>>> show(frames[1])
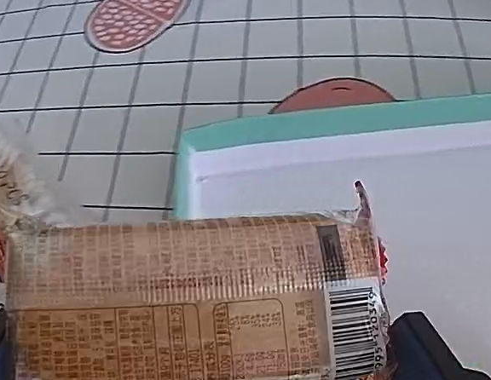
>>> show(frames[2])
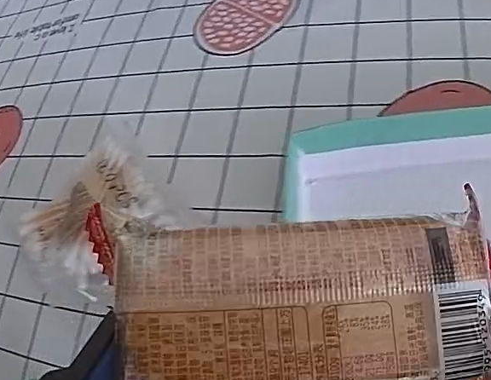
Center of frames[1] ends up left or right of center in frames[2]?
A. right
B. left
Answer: A. right
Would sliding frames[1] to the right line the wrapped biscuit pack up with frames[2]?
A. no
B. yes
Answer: B. yes
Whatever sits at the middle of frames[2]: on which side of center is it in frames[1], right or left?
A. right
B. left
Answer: B. left
